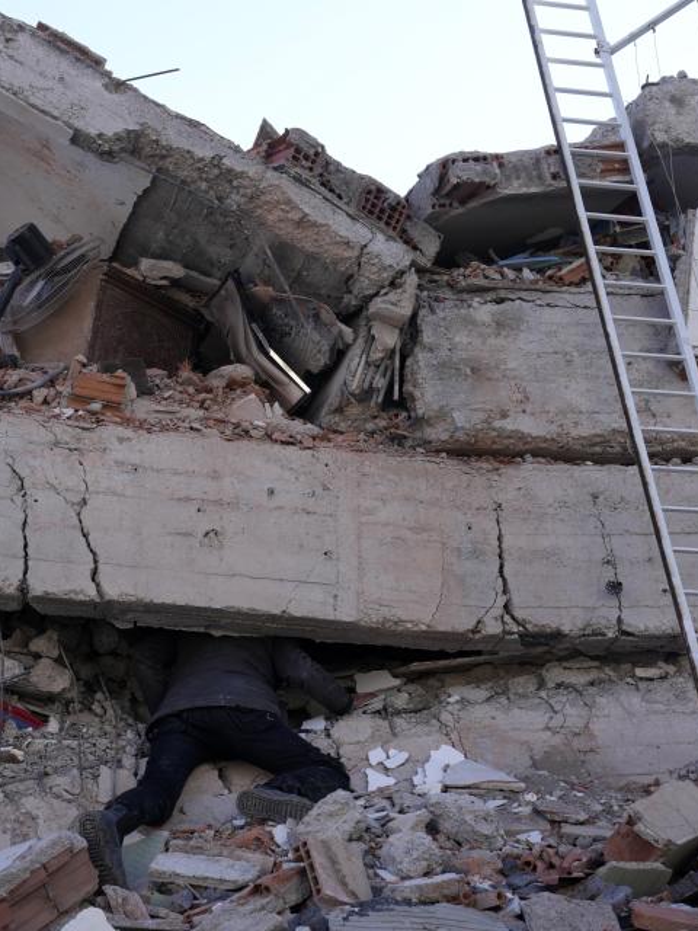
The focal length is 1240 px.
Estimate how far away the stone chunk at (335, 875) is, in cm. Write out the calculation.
Edges: (299, 844), (370, 898)
True span ~ 30.9 cm
Span in pixels = sqrt((370 - 299)**2 + (898 - 844)**2) = 89 px
Depth = focal length * true span / span in pixels = 1240 * 30.9 / 89 = 430.5 cm
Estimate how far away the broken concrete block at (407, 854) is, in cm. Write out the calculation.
Edges: (379, 854), (442, 854)
True span ~ 23.1 cm
Span in pixels = 442 - 379 = 63 px
Depth = focal length * true span / span in pixels = 1240 * 23.1 / 63 = 454.7 cm
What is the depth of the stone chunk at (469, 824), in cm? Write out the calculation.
Edges: (431, 820), (499, 820)
True span ~ 26.8 cm
Span in pixels = 499 - 431 = 68 px
Depth = focal length * true span / span in pixels = 1240 * 26.8 / 68 = 488.7 cm
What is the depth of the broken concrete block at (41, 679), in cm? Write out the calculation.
Edges: (14, 681), (73, 690)
True span ~ 30.7 cm
Span in pixels = sqrt((73 - 14)**2 + (690 - 681)**2) = 60 px
Depth = focal length * true span / span in pixels = 1240 * 30.7 / 60 = 634.5 cm
